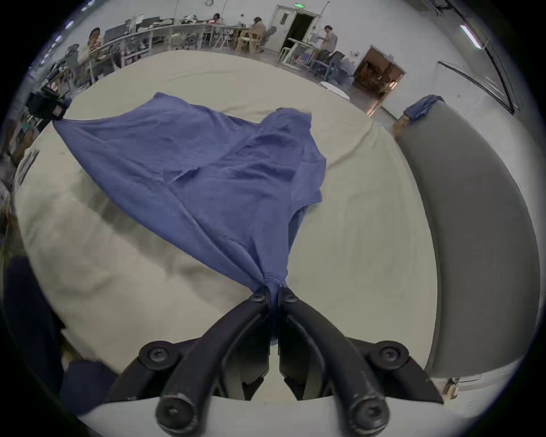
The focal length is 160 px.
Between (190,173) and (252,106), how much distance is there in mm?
350

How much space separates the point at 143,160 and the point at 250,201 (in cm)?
17.5

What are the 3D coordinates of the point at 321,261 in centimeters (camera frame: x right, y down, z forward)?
(8.3, 7.3, 26.1)

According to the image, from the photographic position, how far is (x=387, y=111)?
15.176ft

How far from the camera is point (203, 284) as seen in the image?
0.634 ft

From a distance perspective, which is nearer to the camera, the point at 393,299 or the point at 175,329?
the point at 175,329

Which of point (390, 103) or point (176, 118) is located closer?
point (176, 118)

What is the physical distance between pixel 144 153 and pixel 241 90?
442mm

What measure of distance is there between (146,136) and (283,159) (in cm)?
26.0

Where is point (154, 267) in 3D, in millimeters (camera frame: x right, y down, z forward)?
(-164, 67, 178)

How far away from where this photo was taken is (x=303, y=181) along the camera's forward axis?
0.299m

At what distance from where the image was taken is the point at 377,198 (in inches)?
15.66

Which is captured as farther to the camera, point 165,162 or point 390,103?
point 390,103

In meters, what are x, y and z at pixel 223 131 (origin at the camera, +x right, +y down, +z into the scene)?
(-0.084, -0.149, 0.241)

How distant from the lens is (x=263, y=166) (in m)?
0.232

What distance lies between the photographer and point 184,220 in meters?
0.156

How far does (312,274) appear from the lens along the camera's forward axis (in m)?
0.247

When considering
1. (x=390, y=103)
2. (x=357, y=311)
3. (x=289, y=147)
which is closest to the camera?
(x=357, y=311)

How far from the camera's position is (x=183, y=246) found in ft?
0.494

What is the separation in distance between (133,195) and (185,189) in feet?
0.236

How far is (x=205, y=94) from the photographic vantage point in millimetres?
379

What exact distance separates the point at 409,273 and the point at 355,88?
6.760 meters

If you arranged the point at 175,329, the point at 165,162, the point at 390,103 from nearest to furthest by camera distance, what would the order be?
the point at 175,329 < the point at 165,162 < the point at 390,103
